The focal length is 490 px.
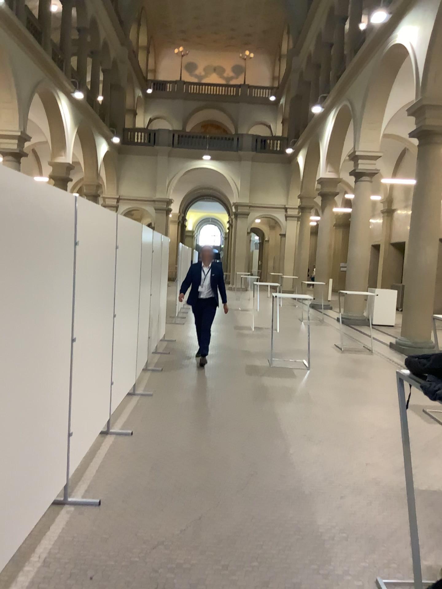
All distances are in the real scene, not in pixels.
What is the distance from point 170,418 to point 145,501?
63.8 inches

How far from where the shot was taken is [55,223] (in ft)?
8.73

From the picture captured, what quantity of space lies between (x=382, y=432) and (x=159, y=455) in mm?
2161

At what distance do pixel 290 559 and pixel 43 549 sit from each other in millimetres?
1307

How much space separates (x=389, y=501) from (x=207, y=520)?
1270mm

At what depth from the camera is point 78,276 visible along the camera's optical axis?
10.3 feet

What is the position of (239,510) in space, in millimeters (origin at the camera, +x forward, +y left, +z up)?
(3096, -122, -1408)

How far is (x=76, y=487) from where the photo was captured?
3.26 metres

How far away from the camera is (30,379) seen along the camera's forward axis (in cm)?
240

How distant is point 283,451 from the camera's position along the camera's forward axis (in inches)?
161

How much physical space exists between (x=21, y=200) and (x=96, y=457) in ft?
7.55

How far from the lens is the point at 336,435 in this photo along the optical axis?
4.52 m

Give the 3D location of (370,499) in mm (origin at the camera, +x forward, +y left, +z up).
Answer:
(3336, -1025, -1439)

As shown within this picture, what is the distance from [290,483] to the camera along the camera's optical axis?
351 cm

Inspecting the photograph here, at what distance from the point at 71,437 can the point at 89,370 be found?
482 millimetres

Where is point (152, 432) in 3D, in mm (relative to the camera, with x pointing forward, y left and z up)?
(4391, 611, -1296)

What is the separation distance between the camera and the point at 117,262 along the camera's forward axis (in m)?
4.36

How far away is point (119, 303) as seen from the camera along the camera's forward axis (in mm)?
4527
